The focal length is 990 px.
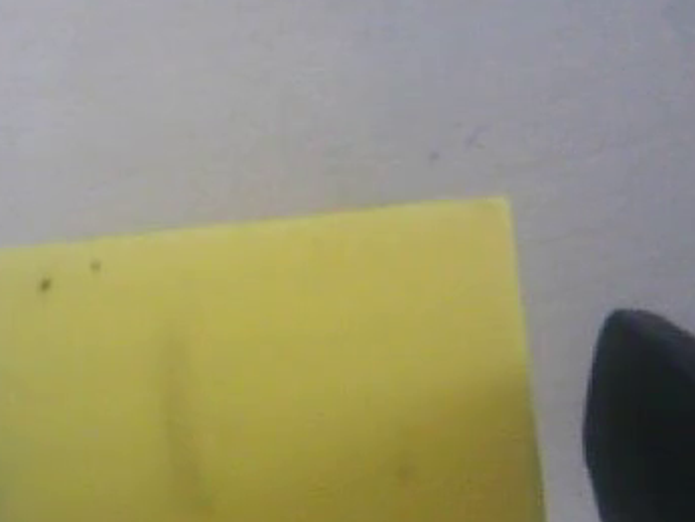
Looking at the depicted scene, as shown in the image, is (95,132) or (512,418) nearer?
(512,418)

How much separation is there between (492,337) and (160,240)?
3.5 cm

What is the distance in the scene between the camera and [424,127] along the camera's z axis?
163 mm

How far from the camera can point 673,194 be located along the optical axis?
171 millimetres

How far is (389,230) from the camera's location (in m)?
0.103

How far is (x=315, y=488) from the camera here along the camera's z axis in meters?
0.100

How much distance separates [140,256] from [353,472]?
3.0 centimetres

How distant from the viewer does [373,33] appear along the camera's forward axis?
0.162m

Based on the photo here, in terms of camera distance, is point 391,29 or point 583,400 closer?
point 583,400

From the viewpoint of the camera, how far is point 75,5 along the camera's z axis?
0.504 ft

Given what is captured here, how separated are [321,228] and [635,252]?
0.084 m

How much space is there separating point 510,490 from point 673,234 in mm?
81

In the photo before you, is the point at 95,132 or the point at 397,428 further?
the point at 95,132

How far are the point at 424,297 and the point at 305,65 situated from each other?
0.069m

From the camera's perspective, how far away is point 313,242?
102 mm

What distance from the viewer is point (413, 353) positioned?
10.3cm

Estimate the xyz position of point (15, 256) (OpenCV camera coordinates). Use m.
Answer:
(-0.033, 0.000, 0.096)

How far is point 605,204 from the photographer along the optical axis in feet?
0.553

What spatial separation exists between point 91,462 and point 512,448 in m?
0.042

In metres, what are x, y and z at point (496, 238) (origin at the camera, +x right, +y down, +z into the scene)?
(0.015, -0.002, 0.105)

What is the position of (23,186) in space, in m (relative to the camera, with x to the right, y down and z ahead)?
(-0.051, -0.012, 0.152)
